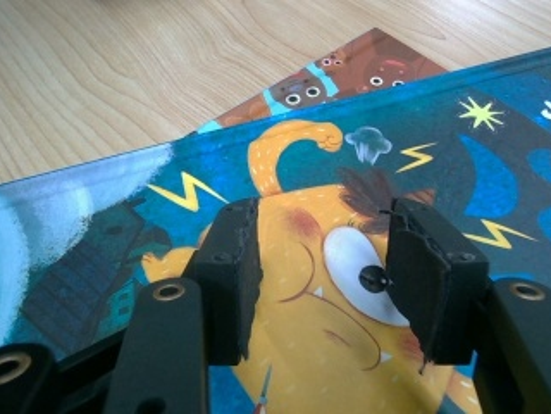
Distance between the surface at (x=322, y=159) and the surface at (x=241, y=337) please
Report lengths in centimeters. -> 7.5 centimeters
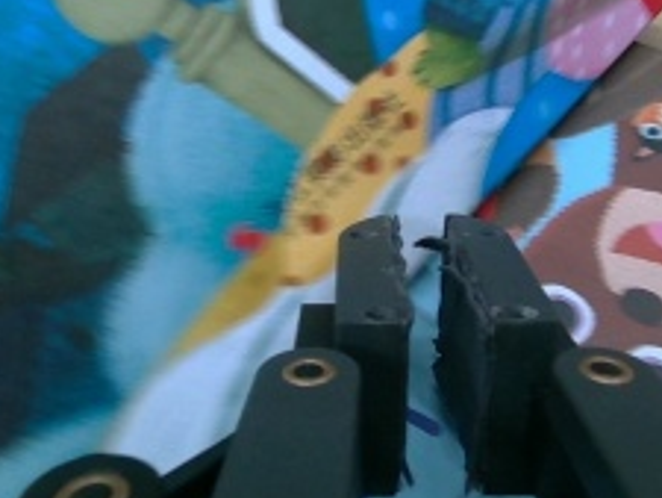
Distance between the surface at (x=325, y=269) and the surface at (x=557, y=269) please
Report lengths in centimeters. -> 4.1 centimeters
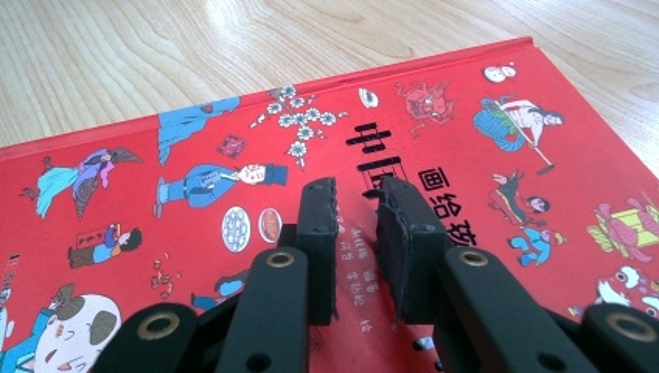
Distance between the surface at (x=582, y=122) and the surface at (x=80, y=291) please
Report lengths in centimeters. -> 19.1 centimeters
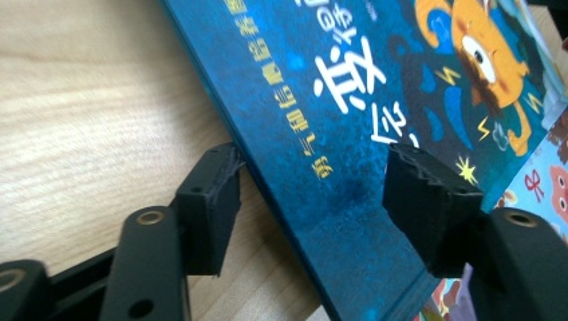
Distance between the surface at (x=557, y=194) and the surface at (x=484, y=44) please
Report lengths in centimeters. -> 12.3 centimeters
